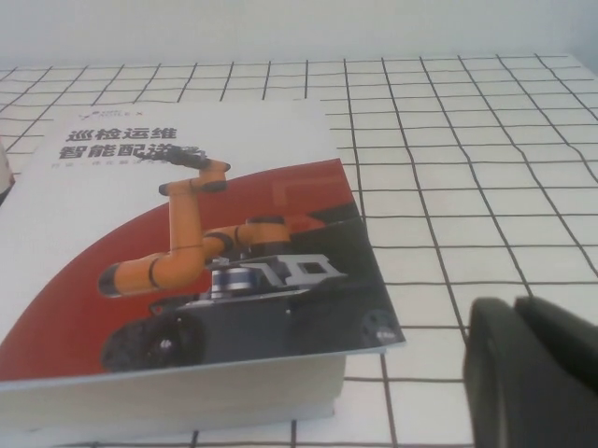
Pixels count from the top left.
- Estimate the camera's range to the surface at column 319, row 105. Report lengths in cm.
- 44.9 centimeters
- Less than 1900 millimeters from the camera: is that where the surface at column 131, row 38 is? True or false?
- true
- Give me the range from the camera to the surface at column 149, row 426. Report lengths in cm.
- 27.0 centimeters
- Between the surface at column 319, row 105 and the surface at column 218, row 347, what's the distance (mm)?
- 264 millimeters
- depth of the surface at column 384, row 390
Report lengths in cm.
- 29.3 centimeters
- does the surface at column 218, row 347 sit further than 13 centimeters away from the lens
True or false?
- true
